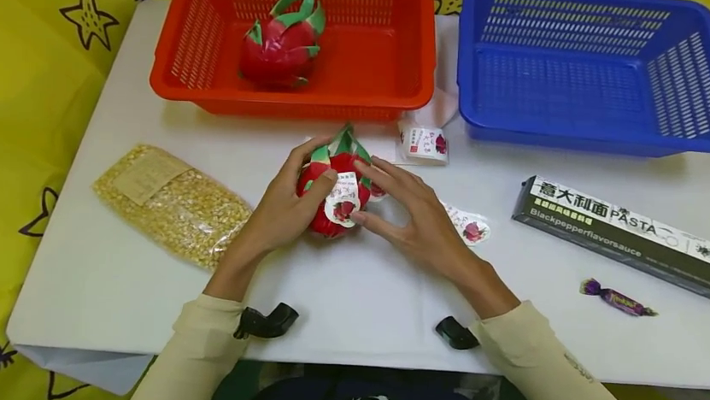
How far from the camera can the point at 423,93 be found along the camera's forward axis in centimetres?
49.1

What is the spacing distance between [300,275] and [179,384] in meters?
0.178

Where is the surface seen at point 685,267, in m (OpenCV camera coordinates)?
(0.395, 0.089, 0.477)

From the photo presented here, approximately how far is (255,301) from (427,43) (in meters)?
0.419

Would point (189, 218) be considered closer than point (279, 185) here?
No

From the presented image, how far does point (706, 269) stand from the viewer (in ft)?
1.560

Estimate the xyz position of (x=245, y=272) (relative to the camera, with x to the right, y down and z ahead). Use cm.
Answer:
(-11.2, 8.3, 42.5)

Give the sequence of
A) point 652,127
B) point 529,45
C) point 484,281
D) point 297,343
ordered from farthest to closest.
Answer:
1. point 529,45
2. point 652,127
3. point 297,343
4. point 484,281

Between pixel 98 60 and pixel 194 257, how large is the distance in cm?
39.1

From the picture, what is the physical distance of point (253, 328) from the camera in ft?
1.418

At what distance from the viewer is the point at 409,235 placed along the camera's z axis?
1.468 feet

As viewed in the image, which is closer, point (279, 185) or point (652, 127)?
point (279, 185)

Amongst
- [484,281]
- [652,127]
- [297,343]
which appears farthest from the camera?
[652,127]

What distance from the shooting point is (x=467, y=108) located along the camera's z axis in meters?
0.481

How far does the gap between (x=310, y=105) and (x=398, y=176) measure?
168 millimetres

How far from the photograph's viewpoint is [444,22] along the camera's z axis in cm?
64.5

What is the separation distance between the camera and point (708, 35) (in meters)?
0.514

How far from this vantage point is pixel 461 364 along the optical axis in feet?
1.567

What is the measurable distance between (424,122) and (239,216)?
0.970 feet

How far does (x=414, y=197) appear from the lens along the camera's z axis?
44.2 centimetres

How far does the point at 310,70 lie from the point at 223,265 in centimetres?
34.1

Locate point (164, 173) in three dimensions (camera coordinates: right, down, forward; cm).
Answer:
(-24.5, -3.8, 52.4)
